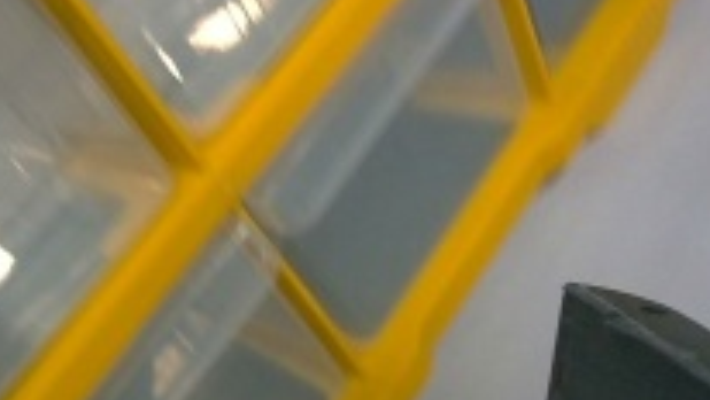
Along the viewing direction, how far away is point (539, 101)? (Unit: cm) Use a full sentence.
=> From where the picture was taken, point (539, 101) is about 28.2 cm away.
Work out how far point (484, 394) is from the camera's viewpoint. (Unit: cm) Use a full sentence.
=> The distance from the camera to point (484, 394) is 24.3 cm.
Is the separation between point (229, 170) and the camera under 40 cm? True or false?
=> true
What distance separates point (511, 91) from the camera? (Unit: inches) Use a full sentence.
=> The depth of point (511, 91) is 10.8 in.
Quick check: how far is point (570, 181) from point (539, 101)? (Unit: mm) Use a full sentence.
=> The vector from point (570, 181) to point (539, 101) has a length of 31 mm.
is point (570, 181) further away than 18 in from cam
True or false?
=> false
